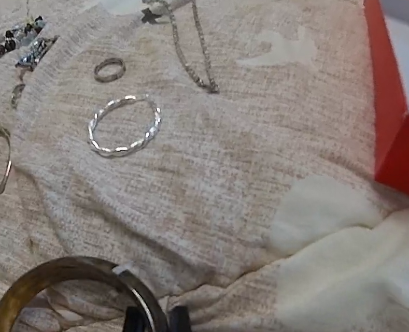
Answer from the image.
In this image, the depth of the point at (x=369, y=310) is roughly 8.3 cm.
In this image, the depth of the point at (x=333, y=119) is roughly 14.2 cm.
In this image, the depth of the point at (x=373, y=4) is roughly 16.9 cm.
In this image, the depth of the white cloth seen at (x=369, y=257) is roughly 9.4 cm.
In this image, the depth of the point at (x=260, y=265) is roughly 10.1 cm.
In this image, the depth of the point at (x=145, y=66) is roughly 18.2 cm.
